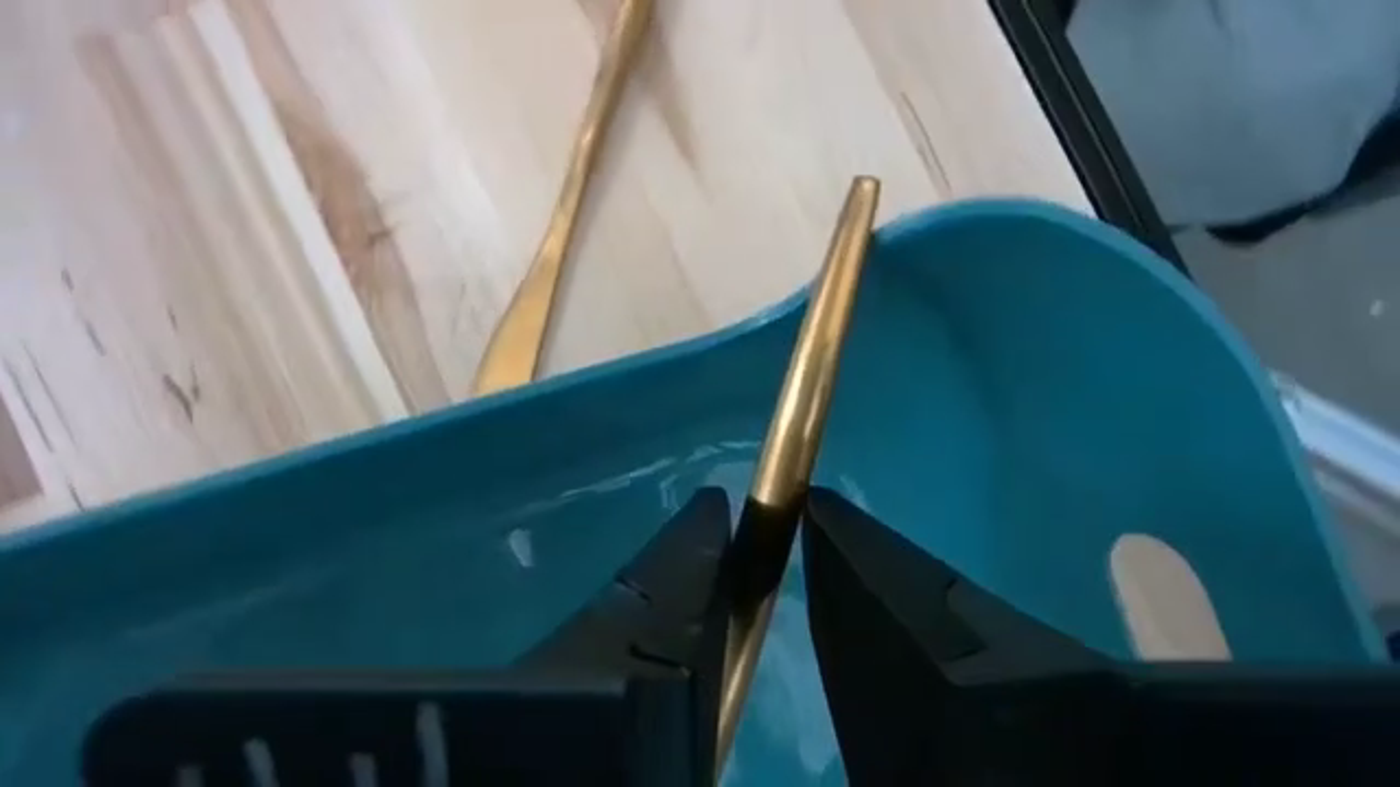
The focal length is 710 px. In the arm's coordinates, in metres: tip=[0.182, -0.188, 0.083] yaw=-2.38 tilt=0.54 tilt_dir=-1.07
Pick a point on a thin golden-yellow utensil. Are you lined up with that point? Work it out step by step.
Thin golden-yellow utensil: at (508, 368)
Spot straight below the gripper: (770, 522)
Error right in the image ≈ -0.053 m
Error up in the image ≈ 0.043 m
Image right, in the arm's axes = (cos(yaw), sin(yaw)) = (cos(-2.38), sin(-2.38)) = (-0.724, -0.690)
Image up, in the arm's axes = (-sin(yaw), cos(yaw)) = (0.690, -0.724)
Move = error right × image right + error up × image up = -0.053 × (-0.724, -0.690) + 0.043 × (0.690, -0.724) = (0.068, 0.005) m
Goal = tip + move = (0.182, -0.188) + (0.068, 0.005) = (0.250, -0.183) m
Length of the move = √(0.068² + 0.005²) = 0.068 m
Lined up (within 0.02 m)? 0.068 ≥ 0.02, so no
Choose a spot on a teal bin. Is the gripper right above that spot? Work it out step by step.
Teal bin: at (1057, 418)
Spot straight below the gripper: (770, 522)
Error right in the image ≈ 0.092 m
Error up in the image ≈ 0.026 m
Image right, in the arm's axes = (cos(yaw), sin(yaw)) = (cos(-2.38), sin(-2.38)) = (-0.724, -0.690)
Image up, in the arm's axes = (-sin(yaw), cos(yaw)) = (0.690, -0.724)
Move = error right × image right + error up × image up = 0.092 × (-0.724, -0.690) + 0.026 × (0.690, -0.724) = (-0.049, -0.082) m
Goal = tip + move = (0.182, -0.188) + (-0.049, -0.082) = (0.133, -0.270) m
Length of the move = √((-0.049)² + (-0.082)²) = 0.096 m
Lined up (within 0.02 m)? 0.096 ≥ 0.02, so no
